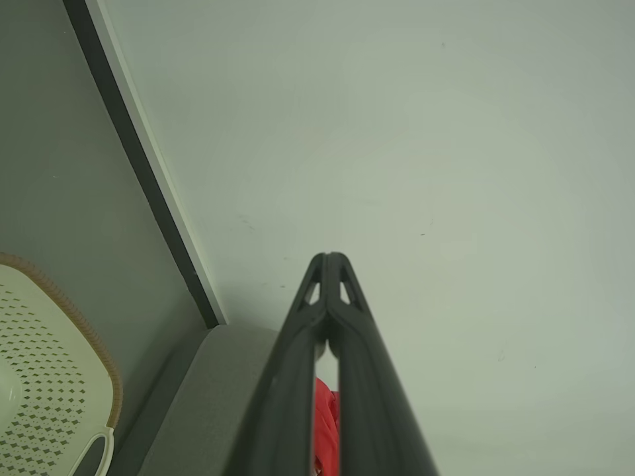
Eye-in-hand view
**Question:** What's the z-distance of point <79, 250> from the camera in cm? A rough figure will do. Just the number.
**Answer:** 56

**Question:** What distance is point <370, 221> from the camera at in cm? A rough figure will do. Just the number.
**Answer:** 64

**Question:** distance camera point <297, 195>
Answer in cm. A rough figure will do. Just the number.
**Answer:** 66

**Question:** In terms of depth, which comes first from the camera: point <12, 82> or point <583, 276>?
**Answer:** point <12, 82>

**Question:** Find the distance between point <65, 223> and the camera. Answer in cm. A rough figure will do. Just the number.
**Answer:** 53

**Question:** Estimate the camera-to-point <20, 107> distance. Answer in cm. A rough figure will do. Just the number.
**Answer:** 47

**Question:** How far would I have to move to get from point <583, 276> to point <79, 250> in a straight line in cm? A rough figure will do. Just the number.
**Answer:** 93

